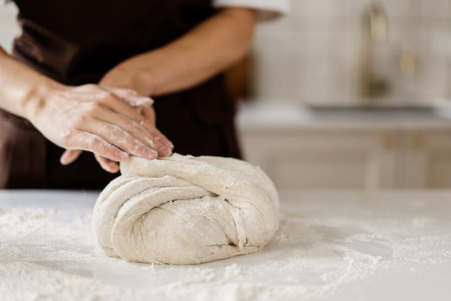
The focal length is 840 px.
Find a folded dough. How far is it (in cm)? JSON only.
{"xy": [186, 211], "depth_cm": 111.9}
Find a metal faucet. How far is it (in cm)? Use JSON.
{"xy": [369, 51], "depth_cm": 271.0}
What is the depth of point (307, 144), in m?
2.229
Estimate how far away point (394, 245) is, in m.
1.172
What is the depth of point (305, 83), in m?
2.798
